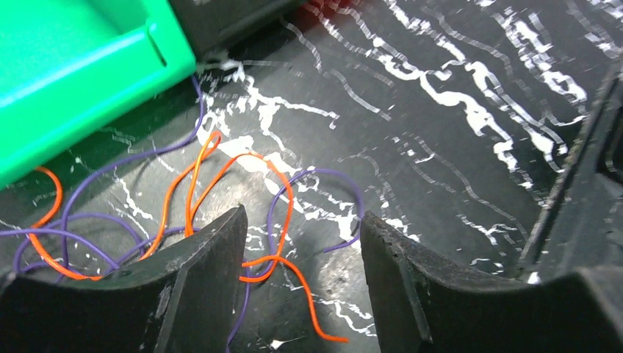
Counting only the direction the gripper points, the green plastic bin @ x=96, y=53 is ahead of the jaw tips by 5.1 centimetres.
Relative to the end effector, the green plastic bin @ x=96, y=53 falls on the left.
